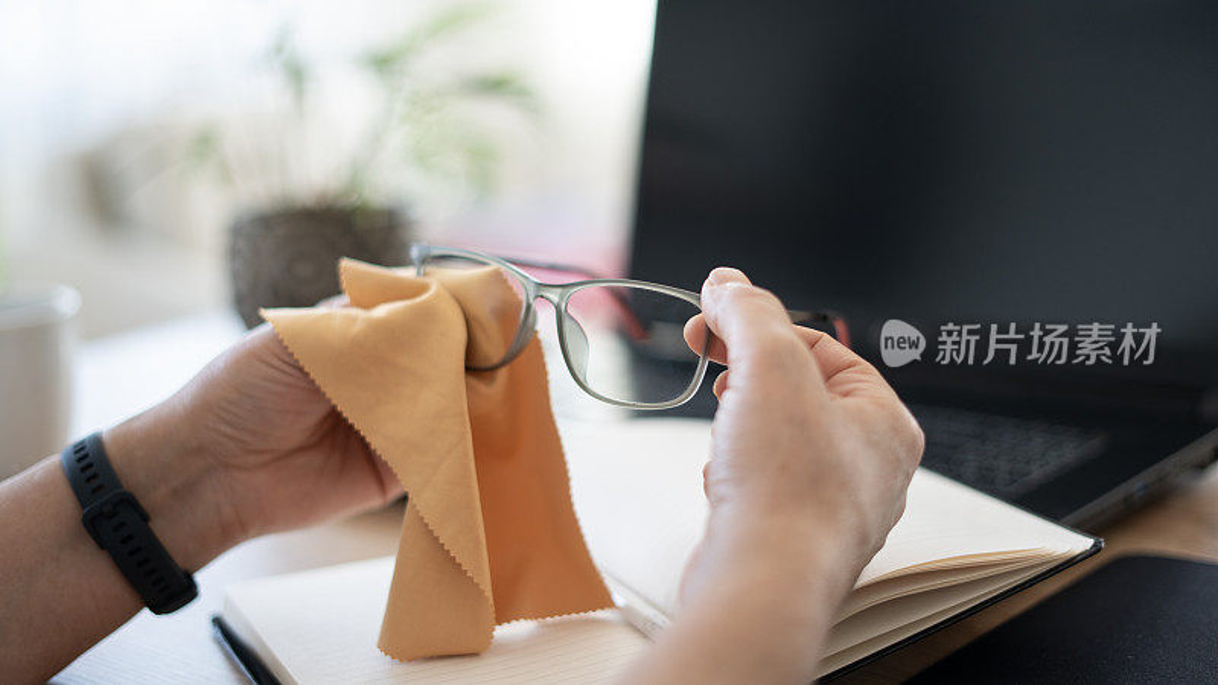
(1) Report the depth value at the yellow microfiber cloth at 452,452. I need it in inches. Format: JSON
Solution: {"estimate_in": 15.5}
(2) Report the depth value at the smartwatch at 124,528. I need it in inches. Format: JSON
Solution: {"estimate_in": 17.0}
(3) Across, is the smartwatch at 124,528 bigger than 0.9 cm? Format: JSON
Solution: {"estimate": true}
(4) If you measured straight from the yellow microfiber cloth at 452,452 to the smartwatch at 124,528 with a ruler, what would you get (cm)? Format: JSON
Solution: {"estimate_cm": 12.2}
